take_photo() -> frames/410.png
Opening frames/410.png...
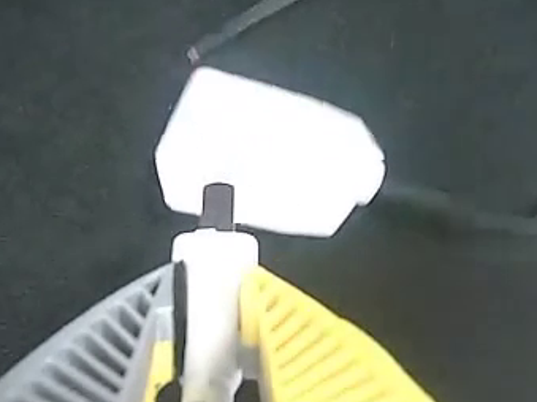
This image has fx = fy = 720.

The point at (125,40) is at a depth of 16.8cm.
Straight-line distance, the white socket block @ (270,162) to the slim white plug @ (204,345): 4.2cm.
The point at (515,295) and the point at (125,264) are 13.5cm apart.
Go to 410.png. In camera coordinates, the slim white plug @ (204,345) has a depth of 12.9cm.
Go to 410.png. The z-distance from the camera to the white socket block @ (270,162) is 15.0cm.
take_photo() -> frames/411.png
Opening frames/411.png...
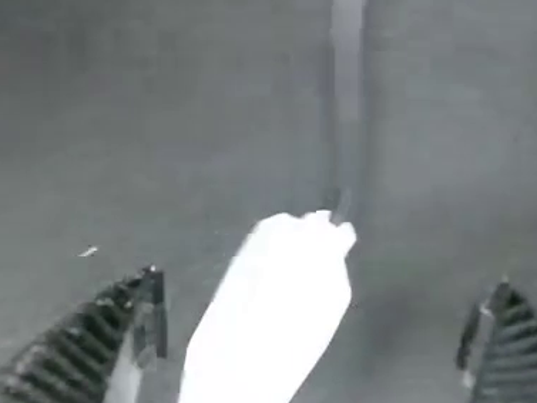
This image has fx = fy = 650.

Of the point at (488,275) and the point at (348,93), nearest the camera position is the point at (348,93).
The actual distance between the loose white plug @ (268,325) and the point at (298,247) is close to 1.9cm.
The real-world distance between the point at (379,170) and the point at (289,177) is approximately 2.0cm.
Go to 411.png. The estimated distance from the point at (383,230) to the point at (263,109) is 4.2cm.
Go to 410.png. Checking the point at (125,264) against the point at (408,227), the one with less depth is the point at (125,264).
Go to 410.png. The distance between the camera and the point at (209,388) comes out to 12.7cm.
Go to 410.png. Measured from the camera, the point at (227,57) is 18.0cm away.
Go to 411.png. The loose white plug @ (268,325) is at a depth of 14.7cm.
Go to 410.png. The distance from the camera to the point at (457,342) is 24.3cm.
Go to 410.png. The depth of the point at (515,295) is 24.7cm.
